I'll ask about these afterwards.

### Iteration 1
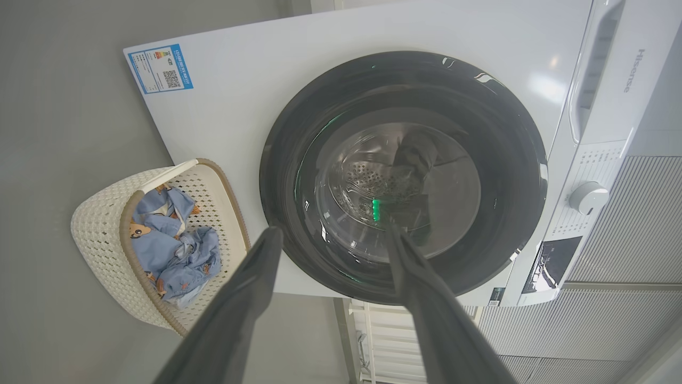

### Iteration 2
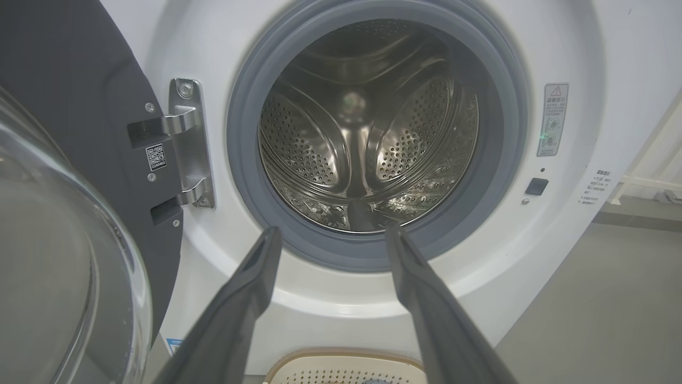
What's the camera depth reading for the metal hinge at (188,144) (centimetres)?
26.2cm.
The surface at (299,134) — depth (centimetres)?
60.5cm.
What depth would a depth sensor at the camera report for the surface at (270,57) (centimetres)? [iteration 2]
23.2cm.
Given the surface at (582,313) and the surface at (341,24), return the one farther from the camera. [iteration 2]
The surface at (582,313).
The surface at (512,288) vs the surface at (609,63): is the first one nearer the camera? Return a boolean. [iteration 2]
False
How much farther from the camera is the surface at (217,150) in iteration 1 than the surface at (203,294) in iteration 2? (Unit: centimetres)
13.1cm.
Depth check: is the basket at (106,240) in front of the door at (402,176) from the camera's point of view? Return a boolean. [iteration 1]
True
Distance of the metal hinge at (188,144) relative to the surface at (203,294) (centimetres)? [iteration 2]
21.7cm.
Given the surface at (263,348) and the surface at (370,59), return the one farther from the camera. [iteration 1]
The surface at (263,348).
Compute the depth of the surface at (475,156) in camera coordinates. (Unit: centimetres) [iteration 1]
41.8cm.
